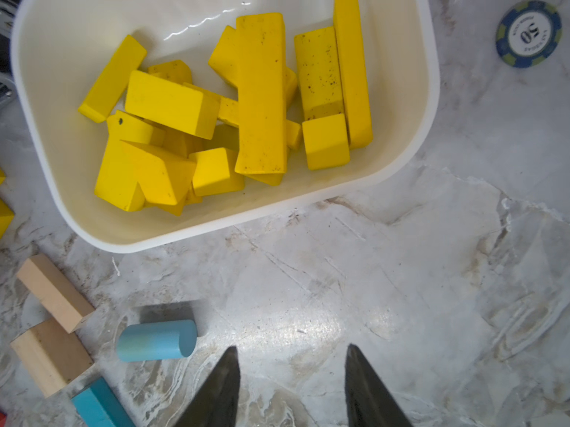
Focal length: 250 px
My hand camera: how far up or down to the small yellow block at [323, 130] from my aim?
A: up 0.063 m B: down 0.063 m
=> A
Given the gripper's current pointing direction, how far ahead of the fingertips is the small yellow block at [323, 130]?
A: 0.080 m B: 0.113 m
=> B
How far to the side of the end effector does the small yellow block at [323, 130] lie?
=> right 0.020 m
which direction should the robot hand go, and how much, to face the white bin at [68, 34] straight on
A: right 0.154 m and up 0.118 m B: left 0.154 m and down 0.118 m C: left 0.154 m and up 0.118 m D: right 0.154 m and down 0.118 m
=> C
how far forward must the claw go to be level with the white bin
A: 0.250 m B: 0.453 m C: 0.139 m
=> C
